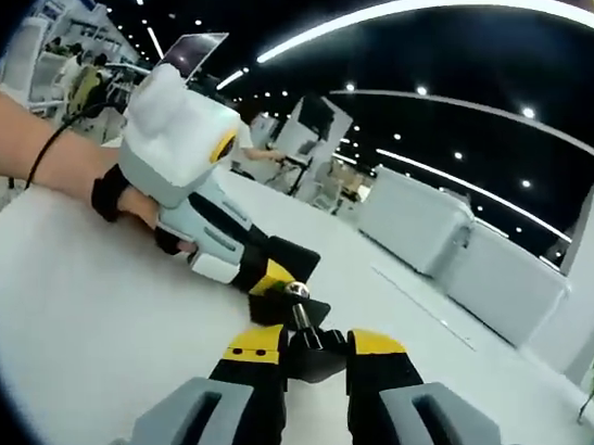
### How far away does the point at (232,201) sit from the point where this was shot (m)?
Roughly 0.206 m.

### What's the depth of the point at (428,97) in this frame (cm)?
Roughly 261.7 cm.

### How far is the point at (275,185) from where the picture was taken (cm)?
Roughly 234.3 cm.

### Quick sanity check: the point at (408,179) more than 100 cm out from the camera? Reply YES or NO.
NO.

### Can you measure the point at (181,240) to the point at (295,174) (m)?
Roughly 2.247 m.

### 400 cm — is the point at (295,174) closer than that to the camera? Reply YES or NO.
YES.

